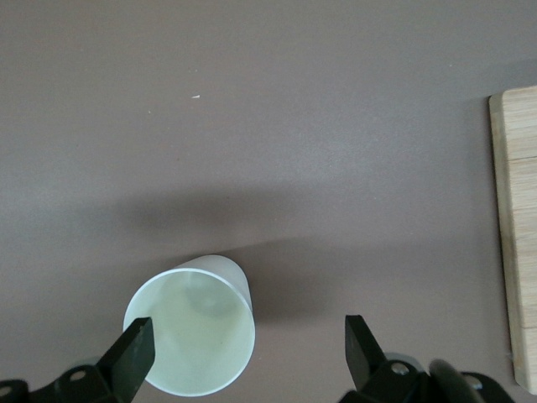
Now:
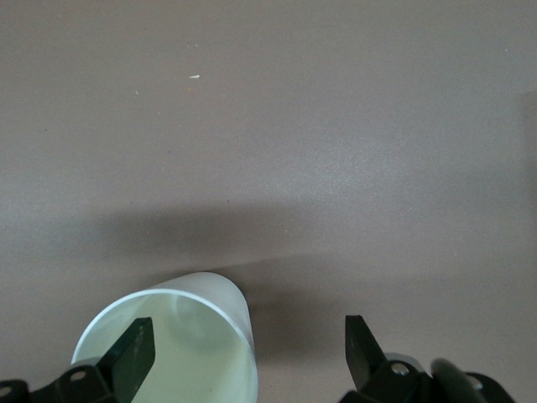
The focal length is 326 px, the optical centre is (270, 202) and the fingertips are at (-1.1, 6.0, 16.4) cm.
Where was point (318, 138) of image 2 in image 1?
[299, 144]
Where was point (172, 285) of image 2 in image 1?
[186, 265]
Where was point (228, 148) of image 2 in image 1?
[226, 154]
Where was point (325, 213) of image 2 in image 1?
[306, 204]
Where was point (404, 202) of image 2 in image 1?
[369, 193]
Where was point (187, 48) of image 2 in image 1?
[189, 73]
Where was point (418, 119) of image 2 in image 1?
[380, 125]
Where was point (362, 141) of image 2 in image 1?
[334, 145]
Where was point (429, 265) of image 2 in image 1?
[391, 243]
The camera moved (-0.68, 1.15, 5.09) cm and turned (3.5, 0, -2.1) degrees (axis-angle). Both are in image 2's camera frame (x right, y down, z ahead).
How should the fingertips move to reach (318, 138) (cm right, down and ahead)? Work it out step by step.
Match in image 1: (299, 144)
Lens distortion: small
Corrected for the turn = (299, 144) rotated by (-3.5, 0, 2.1) degrees = (300, 165)
Parallax in y = 165 - 138 = 27 px
Pixels from centre = 165 - 202 = -37 px
Depth = (focal length · move down - pixels from centre · move ahead) / parallax = (326 · 1.15 - (-37) · 5.09) / 27 = (374.9 - (-188.33)) / 27 = 563.23 / 27 = 20.9 cm
Right of the camera = (x - centre x) · depth / focal length = (318 - 270) · 20.9 / 326 = 3.1 cm
Down from the camera = (y - centre y) · depth / focal length = (138 - 202) · 20.9 / 326 = -4.1 cm
From the fingertips = (right, down, depth) - fingertips = (3.1, -4.1, 20.9) - (-1.1, 6.0, 16.4) = (4.2, -10.1, 4.5) cm
Is that point where the fingertips would close? no
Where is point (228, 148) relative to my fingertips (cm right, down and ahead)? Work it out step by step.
Match in image 1: (226, 154)
Lens distortion: small
Corrected for the turn = (226, 154) rotated by (-3.5, 0, 2.1) degrees = (228, 173)
Parallax in y = 173 - 148 = 25 px
Pixels from centre = 173 - 202 = -29 px
Depth = (focal length · move down - pixels from centre · move ahead) / parallax = (326 · 1.15 - (-29) · 5.09) / 25 = (374.9 - (-147.61)) / 25 = 522.51 / 25 = 20.9 cm
Right of the camera = (x - centre x) · depth / focal length = (228 - 270) · 20.9 / 326 = -2.7 cm
Down from the camera = (y - centre y) · depth / focal length = (148 - 202) · 20.9 / 326 = -3.5 cm
From the fingertips = (right, down, depth) - fingertips = (-2.7, -3.5, 20.9) - (-1.1, 6.0, 16.4) = (-1.6, -9.5, 4.5) cm
Is that point where the fingertips would close? no
